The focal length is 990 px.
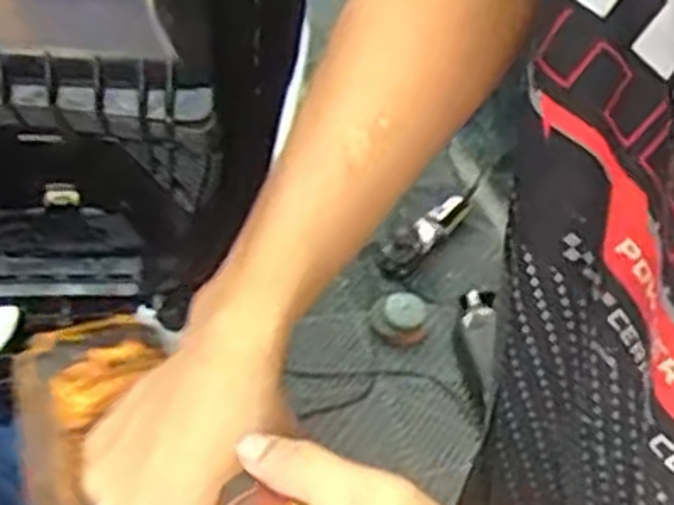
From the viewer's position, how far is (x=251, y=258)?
0.414 m

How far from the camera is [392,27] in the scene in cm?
42.7

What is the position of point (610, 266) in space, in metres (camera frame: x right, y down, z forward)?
(0.095, 0.005, 0.346)

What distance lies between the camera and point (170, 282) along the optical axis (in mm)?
924

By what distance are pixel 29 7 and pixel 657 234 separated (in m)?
0.536

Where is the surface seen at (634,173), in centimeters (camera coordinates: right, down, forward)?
(9.8, -2.6, 32.9)

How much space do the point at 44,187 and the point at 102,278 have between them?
97 millimetres

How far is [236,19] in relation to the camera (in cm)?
56.0

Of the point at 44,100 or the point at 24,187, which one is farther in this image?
the point at 24,187

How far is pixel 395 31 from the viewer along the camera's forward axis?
0.426m

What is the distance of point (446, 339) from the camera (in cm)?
187.5

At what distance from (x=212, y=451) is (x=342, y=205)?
11.5 cm

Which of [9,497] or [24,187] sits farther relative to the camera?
[24,187]

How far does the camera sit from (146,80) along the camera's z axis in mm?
548

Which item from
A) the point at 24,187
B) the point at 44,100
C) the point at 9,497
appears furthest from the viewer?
the point at 24,187

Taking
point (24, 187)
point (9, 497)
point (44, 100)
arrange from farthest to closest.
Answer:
point (24, 187) > point (9, 497) > point (44, 100)

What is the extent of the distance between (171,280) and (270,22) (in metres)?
0.382

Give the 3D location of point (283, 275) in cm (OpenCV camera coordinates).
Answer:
(-2.2, 0.9, 40.4)

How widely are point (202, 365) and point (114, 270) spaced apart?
1.731ft

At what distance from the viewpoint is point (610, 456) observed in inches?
14.23

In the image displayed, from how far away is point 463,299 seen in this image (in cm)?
185.9

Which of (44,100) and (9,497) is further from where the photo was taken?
(9,497)

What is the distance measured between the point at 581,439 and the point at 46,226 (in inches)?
25.08
